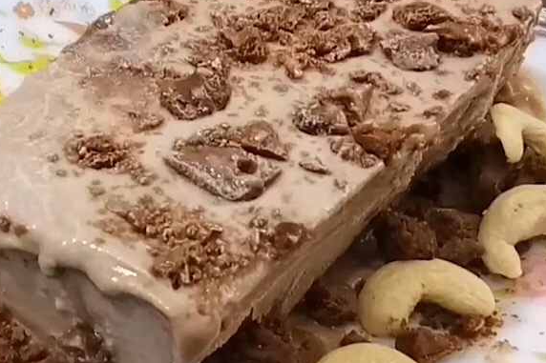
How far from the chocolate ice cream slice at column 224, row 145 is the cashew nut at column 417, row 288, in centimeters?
Around 4.5 cm.
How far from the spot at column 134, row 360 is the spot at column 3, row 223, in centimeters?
Around 3.4 cm.
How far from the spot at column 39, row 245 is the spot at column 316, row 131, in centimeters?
Around 5.8 cm.
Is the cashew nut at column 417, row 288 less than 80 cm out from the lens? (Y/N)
Y
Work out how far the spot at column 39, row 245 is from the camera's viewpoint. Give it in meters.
0.320 m or so.
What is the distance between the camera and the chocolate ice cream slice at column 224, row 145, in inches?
The camera is 13.1 in from the chocolate ice cream slice at column 224, row 145.
